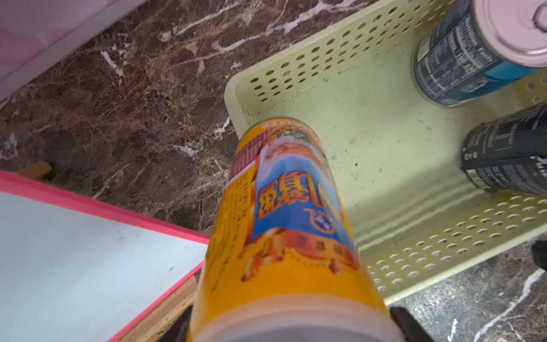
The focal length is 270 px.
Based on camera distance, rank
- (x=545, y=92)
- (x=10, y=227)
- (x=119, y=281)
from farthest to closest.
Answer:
(x=545, y=92)
(x=119, y=281)
(x=10, y=227)

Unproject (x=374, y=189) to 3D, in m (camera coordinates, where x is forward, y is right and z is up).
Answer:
(0.285, 0.112, -0.020)

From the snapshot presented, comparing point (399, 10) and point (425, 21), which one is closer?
point (399, 10)

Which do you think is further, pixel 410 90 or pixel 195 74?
pixel 195 74

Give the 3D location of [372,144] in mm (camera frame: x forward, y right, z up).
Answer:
(287, 111, 28)

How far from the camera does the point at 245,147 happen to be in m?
0.154

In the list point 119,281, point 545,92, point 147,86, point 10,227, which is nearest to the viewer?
point 10,227

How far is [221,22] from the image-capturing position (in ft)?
1.049

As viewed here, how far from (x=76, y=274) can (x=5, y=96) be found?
0.308 meters

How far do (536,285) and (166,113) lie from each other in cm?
44.6

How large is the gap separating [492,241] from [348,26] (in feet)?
0.661

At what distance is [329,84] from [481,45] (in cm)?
14.7

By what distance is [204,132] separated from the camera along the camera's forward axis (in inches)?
12.50

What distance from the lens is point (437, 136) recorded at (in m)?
0.277

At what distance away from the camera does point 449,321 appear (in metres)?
0.271

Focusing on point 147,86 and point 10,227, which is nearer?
point 10,227

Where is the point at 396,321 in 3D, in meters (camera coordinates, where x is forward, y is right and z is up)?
(0.085, 0.041, -0.047)

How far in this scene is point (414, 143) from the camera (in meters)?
0.281

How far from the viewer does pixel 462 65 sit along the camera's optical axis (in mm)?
201

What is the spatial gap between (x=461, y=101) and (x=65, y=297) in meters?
0.360

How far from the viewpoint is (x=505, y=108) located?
0.270 m

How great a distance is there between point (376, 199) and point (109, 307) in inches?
10.24

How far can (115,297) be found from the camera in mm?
220
